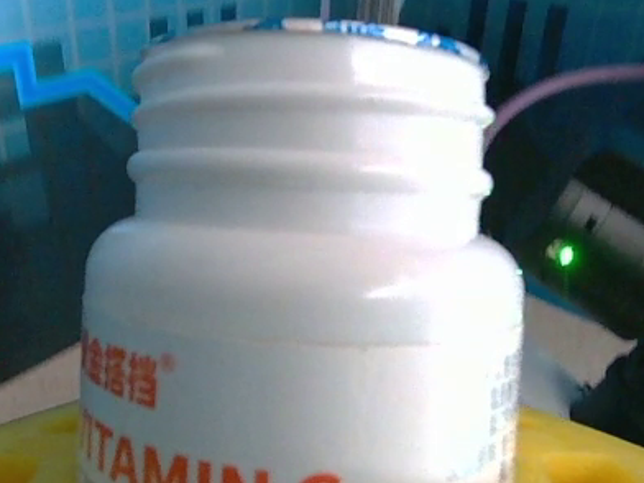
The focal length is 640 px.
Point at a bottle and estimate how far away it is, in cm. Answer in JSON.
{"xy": [306, 342], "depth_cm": 4.7}
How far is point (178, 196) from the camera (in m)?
0.054
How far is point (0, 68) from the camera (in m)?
0.483
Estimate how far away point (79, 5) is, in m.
0.514
